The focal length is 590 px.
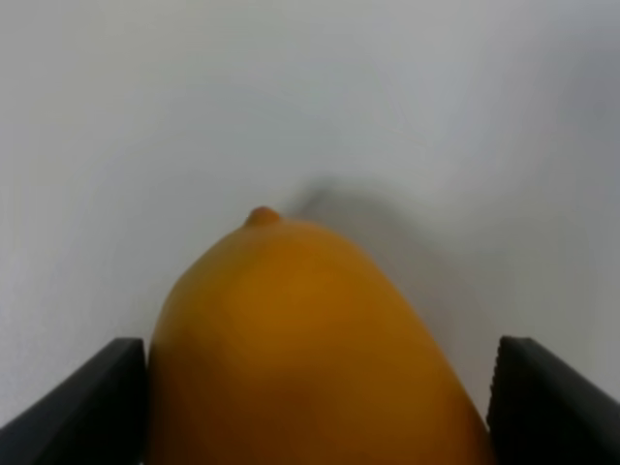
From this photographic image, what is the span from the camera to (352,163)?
0.539 feet

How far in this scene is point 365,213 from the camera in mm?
163

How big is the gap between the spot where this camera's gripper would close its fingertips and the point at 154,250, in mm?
61

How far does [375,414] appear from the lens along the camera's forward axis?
9.3 centimetres

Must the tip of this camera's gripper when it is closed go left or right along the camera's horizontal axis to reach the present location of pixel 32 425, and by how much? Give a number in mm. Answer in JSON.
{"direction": "left", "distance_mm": 42}

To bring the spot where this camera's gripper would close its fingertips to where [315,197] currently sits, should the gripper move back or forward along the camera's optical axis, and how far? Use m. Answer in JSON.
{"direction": "forward", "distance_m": 0.042}

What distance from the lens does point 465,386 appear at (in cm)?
16.0

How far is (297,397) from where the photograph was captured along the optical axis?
93 millimetres

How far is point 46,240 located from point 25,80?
4.3cm

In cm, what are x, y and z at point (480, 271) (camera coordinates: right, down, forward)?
(4.7, 1.1, 16.4)

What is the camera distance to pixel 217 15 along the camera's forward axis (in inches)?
6.51

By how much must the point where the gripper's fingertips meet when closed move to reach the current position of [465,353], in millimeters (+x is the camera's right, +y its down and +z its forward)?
(39, 3, 41)

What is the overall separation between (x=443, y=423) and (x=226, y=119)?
0.329ft

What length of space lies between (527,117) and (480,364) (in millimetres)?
72

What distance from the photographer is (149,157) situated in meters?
0.16

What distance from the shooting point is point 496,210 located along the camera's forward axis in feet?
0.55

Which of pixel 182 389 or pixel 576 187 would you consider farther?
pixel 576 187

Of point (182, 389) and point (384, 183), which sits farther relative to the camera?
point (384, 183)

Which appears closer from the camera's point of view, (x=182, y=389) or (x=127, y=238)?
(x=182, y=389)

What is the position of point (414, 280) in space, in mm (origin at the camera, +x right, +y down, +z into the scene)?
(28, 13, 162)

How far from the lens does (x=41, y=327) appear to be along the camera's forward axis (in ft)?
0.48

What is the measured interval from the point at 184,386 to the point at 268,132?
8.3cm

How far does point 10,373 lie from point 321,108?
0.10 m

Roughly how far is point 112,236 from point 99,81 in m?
0.04

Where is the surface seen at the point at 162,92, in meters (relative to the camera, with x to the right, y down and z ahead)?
(-0.041, -0.038, 0.161)
